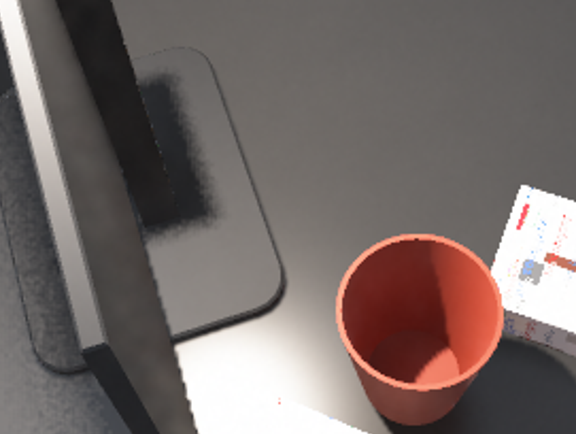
What's the z-distance of the spot at (540, 211) from the camera? I need it in millimetres. Answer in a sentence.
Answer: The spot at (540, 211) lies at roughly 731 mm from the camera.
Q: distance between the cup near (417, 324) and the monitor near (192, 120)? I need it in millimetres. Answer in a sentence.
Answer: Between the cup near (417, 324) and the monitor near (192, 120), the distance is 219 mm.
What is the distance between the camera and the spot at (69, 356)? I need it in millimetres. Answer in a sentence.
Answer: The spot at (69, 356) lies at roughly 737 mm from the camera.
What depth would a depth sensor at the camera report for the cup near (417, 324)? I need it in millimetres. Answer in a sentence.
Answer: Seen from the camera, the cup near (417, 324) lies at a depth of 730 mm.
